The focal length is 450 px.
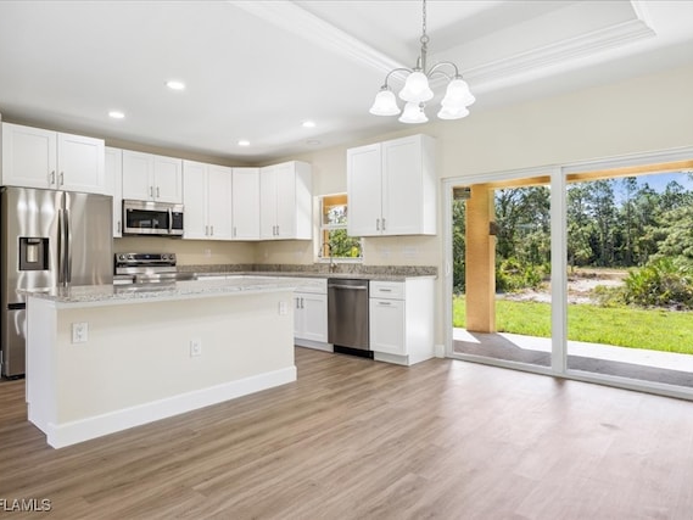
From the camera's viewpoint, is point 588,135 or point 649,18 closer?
point 649,18

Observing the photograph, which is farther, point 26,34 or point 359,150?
point 359,150

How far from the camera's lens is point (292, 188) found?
6.15 m

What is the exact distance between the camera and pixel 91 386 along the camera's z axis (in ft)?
9.42

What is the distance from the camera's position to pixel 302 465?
2460 millimetres

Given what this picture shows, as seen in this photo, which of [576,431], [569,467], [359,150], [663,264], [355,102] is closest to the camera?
[569,467]

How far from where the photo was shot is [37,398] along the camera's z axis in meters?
3.00

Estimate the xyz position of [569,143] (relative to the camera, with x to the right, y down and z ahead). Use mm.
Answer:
(2022, -1061, 4036)

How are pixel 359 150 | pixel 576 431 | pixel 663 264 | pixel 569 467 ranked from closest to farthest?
pixel 569 467
pixel 576 431
pixel 663 264
pixel 359 150

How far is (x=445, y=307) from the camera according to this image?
4.97 meters

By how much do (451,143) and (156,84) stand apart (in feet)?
9.63

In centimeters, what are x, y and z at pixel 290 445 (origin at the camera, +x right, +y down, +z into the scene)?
(-34, 112, 273)

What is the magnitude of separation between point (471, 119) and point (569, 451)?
3335 mm

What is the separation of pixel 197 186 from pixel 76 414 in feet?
12.9

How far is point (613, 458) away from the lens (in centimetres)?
248

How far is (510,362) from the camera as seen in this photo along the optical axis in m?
4.46

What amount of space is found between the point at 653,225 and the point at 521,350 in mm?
1648

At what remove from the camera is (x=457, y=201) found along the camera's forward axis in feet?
16.2

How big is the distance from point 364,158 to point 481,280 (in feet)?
6.29

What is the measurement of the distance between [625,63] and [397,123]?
2.26 metres

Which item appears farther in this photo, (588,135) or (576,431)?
(588,135)

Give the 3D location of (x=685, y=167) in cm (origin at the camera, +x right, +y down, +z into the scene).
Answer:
(271, -74, 354)

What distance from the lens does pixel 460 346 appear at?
4.93m
